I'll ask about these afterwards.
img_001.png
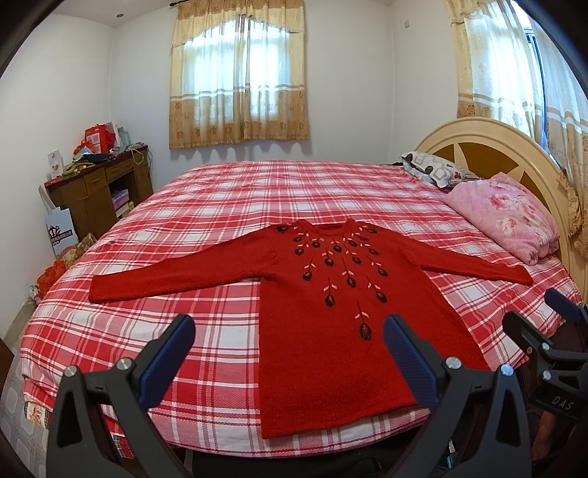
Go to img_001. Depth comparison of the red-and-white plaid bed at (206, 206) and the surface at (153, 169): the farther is the surface at (153, 169).
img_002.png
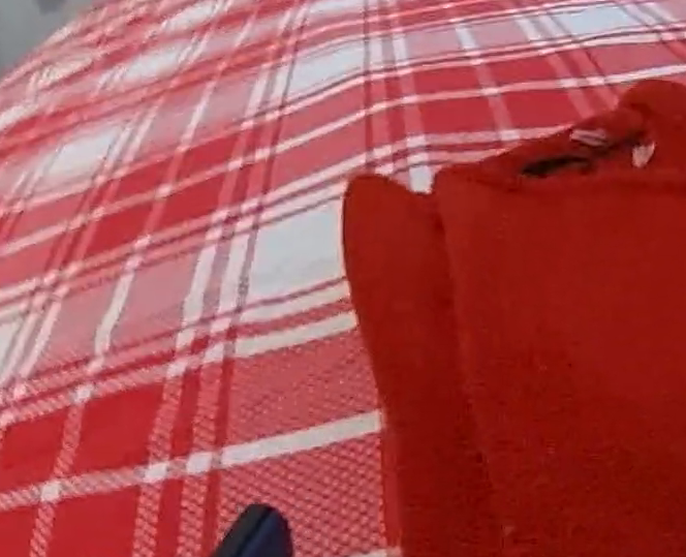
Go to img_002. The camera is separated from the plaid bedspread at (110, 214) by 0.30 m.
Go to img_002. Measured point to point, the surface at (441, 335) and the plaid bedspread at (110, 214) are 0.21 m apart.
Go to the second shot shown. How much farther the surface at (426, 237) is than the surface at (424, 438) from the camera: 0.05 m.
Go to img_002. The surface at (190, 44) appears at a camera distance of 0.52 m.
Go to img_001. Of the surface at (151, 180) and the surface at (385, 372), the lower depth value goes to the surface at (385, 372).
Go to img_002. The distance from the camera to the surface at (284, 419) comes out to 0.17 m.
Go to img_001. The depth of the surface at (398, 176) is 1.23 m.
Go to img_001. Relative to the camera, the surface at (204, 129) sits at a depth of 1.98 m.
